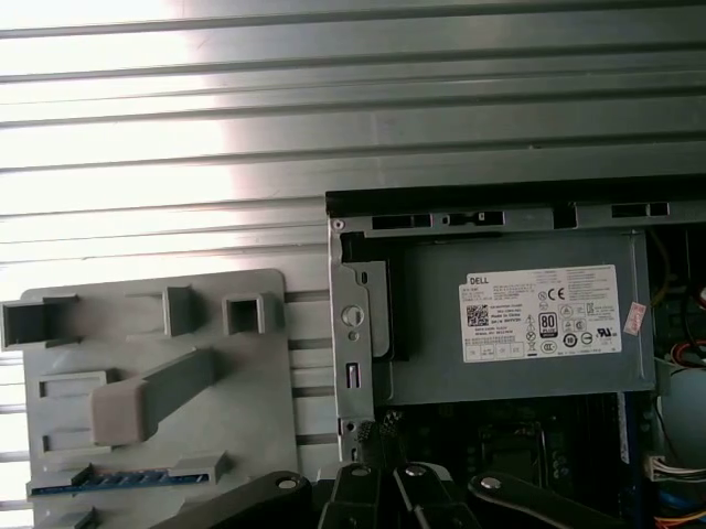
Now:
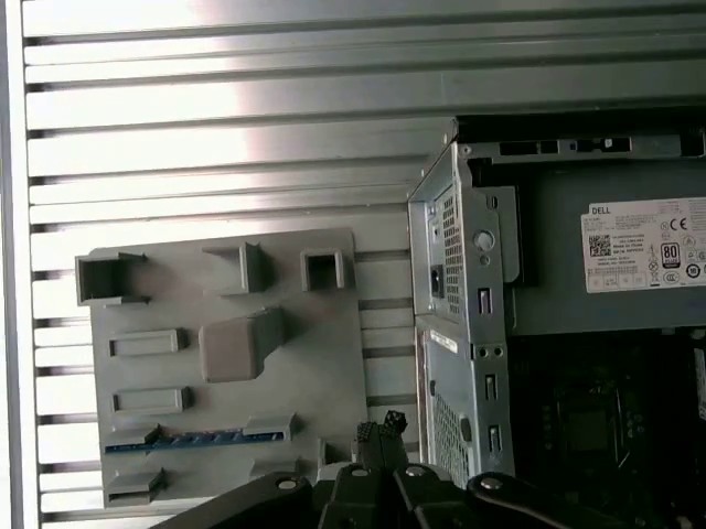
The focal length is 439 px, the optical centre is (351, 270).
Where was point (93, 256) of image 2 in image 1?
[20, 300]
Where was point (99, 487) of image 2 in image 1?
[31, 526]
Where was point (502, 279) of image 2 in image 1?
[371, 354]
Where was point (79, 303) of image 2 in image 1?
[5, 348]
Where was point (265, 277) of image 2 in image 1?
[195, 317]
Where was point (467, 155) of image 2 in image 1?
[339, 230]
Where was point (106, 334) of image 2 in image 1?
[37, 375]
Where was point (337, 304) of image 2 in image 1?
[265, 345]
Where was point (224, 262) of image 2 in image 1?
[156, 303]
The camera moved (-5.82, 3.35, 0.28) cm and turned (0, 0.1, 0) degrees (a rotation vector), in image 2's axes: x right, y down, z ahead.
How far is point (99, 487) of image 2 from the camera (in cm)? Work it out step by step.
Match in image 1: (31, 526)
Lens distortion: small
With the camera's turn undone = (31, 526) rotated by (0, -0.1, 0) degrees = (30, 526)
Disparity in x = 30 − 99 = -69 px
Pixels from centre = 30 − 351 = -321 px
Depth = (focal length × move right − pixels from centre × move ahead) ÷ disparity = (439 × (-5.82) − (-321) × 0.28) ÷ (-69) = (-2554.98 − (-89.88)) ÷ (-69) = -2465.1 ÷ (-69) = 35.7 cm
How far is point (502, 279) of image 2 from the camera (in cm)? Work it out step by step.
Match in image 1: (371, 354)
Lens distortion: small
With the camera's turn undone = (371, 354) rotated by (0, -0.1, 0) degrees = (370, 354)
Disparity in x = 370 − 502 = -132 px
Pixels from centre = 370 − 351 = 19 px
Depth = (focal length × move right − pixels from centre × move ahead) ÷ disparity = (439 × (-5.82) − 19 × 0.28) ÷ (-132) = (-2554.98 − 5.32) ÷ (-132) = -2560.3 ÷ (-132) = 19.4 cm
